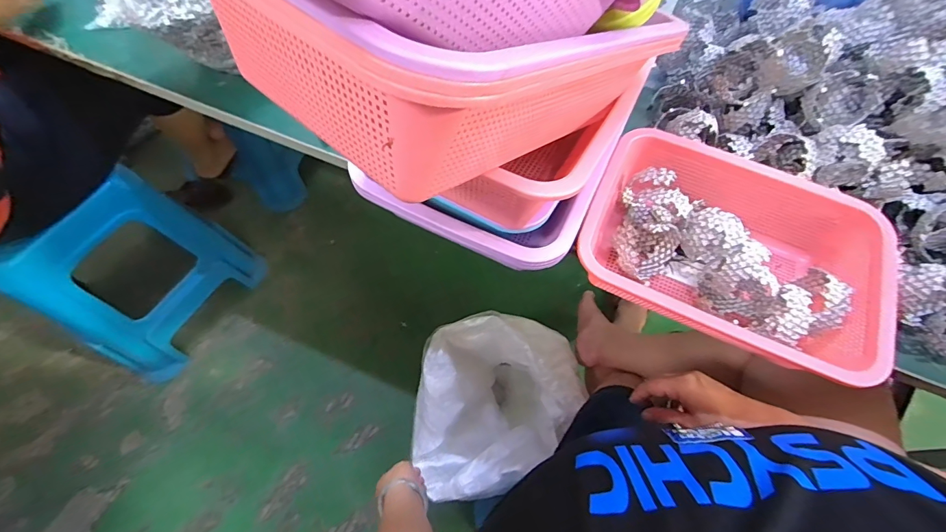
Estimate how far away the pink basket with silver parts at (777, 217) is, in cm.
41.4
